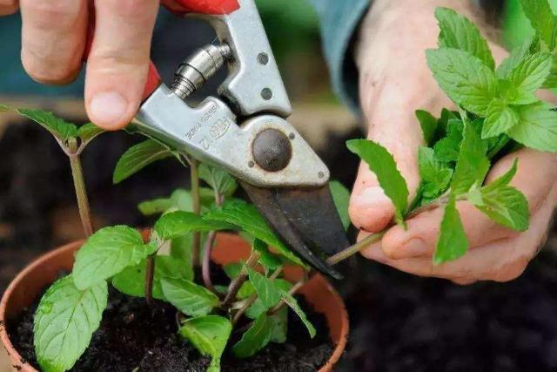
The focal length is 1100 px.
Q: How far from the camera would you say the shear cutting blade at (303, 221) is in centimetres?
A: About 39.4 cm.
Q: The shear spring — depth in centimetres?
A: About 37.8 cm.
Q: Which object lies further away from the lens, the green leaf at (251, 226) or pixel (365, 314)?
A: Pixel (365, 314).
